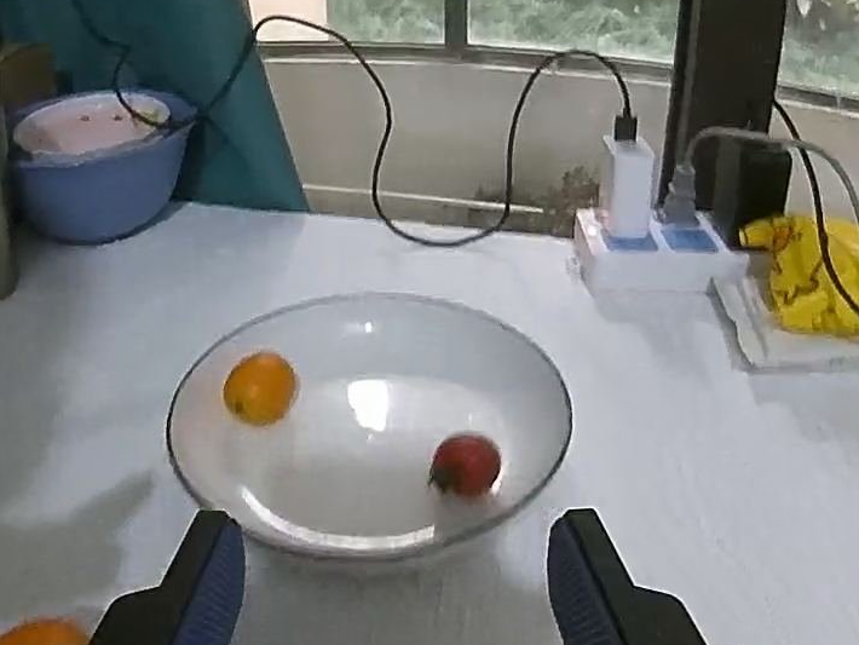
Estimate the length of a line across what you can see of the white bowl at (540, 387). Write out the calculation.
Actual size: about 17.1 cm
Edges: (165, 429), (572, 429)
Size in pixels = 572 - 165 = 407 px
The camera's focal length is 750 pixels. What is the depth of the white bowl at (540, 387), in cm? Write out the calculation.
Depth = focal length * actual size / size in pixels = 750 * 17.1 / 407 = 31.5 cm
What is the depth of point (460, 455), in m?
0.287
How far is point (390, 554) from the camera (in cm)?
25.3
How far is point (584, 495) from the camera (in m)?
0.302
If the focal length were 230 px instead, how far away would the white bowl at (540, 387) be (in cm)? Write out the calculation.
Depth = focal length * actual size / size in pixels = 230 * 17.1 / 407 = 9.7 cm
